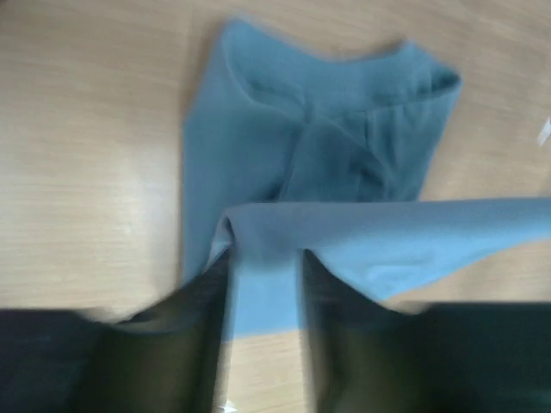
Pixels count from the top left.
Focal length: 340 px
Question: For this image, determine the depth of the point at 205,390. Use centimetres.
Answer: 7.3 centimetres

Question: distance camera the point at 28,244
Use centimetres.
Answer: 23.7 centimetres

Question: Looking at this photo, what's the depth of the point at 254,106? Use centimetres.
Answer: 25.2 centimetres

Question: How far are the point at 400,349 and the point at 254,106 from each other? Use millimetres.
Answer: 234 millimetres

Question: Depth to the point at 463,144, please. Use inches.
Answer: 14.4 inches

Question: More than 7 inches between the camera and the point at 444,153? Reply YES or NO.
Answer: YES

